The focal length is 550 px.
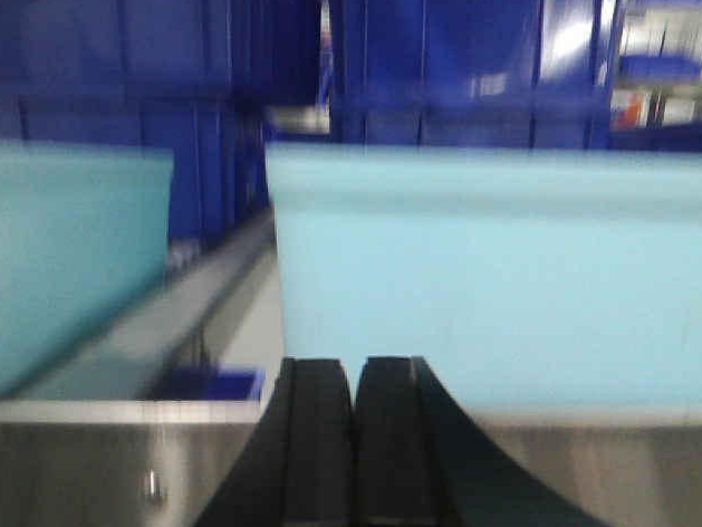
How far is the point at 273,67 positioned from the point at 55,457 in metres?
0.622

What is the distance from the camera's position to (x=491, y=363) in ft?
0.824

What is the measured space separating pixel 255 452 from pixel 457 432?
3.1 cm

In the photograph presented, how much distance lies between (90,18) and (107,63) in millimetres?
48

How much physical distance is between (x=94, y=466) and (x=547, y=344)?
19.4cm

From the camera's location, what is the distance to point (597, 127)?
2.131ft

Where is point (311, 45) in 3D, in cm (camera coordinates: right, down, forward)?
(-6.3, -35.5, 88.8)

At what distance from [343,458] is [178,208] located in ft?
1.917

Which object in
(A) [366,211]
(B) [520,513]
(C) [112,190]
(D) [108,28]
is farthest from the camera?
(D) [108,28]

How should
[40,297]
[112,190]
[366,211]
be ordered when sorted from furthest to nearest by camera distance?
[112,190] → [40,297] → [366,211]

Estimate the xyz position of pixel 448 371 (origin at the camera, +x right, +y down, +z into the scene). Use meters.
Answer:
(0.044, 0.049, 0.253)

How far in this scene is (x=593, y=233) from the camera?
23.6 centimetres

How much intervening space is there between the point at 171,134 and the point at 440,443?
59.6 centimetres

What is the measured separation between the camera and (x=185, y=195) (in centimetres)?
62.7

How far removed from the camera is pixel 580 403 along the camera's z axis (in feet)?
0.840

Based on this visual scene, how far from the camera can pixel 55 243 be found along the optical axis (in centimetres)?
31.5

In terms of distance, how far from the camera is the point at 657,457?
0.790 ft

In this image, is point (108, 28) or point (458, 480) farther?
point (108, 28)

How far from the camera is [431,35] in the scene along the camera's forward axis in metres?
0.651

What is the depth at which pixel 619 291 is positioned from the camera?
0.792 feet

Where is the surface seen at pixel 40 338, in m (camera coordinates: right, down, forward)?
(-0.168, 0.041, 0.302)

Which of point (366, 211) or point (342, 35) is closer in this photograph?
point (366, 211)

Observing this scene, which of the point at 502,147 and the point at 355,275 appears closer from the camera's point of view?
the point at 355,275
